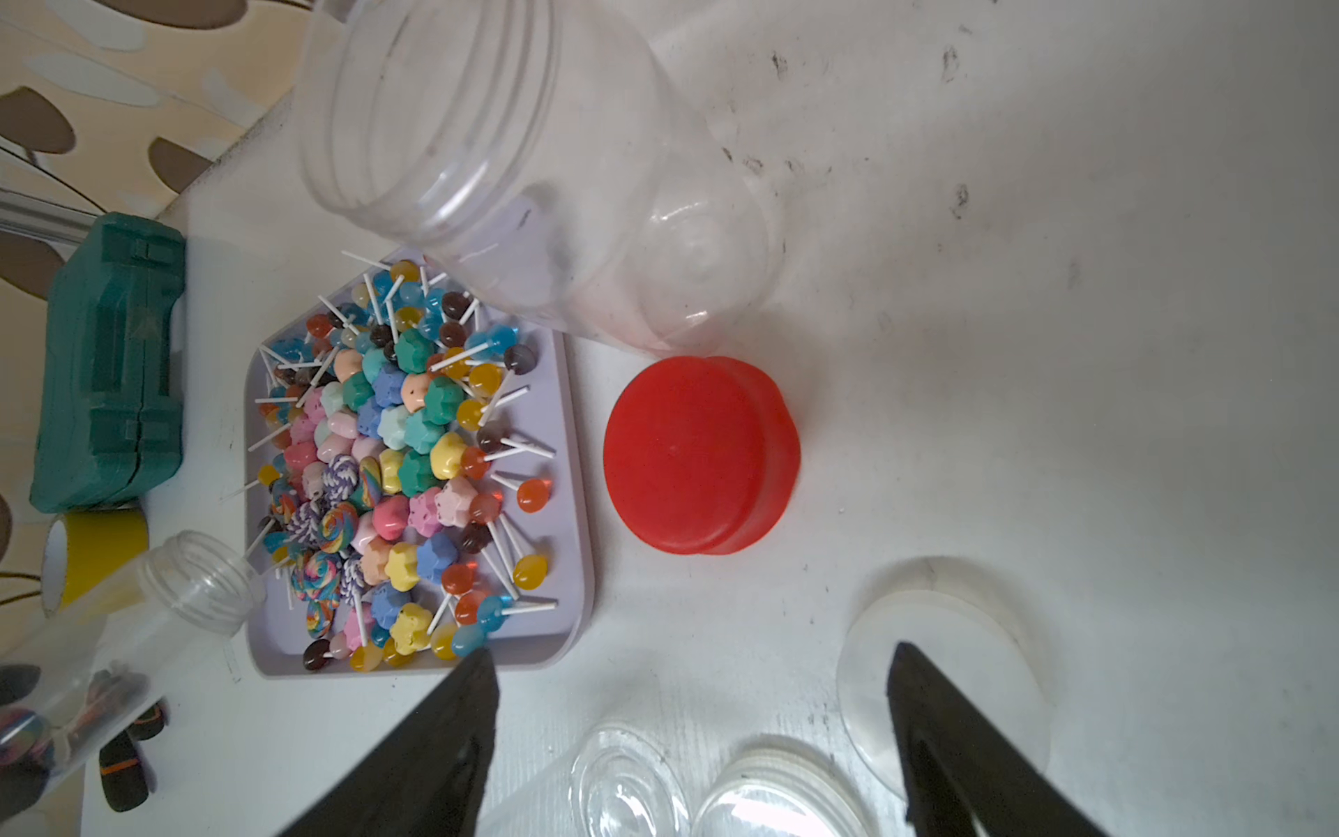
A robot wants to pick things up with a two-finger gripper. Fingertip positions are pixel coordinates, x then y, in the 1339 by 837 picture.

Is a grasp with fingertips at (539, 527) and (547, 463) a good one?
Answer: Yes

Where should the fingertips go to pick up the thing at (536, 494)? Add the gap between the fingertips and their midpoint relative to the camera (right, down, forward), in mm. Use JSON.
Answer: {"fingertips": [[538, 457], [547, 534]], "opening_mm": 34, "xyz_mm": [-64, 38, 220]}

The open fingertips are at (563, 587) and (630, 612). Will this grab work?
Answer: Yes

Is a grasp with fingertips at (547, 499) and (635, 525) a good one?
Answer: No

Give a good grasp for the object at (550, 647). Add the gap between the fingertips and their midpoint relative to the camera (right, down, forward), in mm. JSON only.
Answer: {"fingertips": [[550, 527], [646, 611]], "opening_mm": 59, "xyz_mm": [-37, 64, 204]}

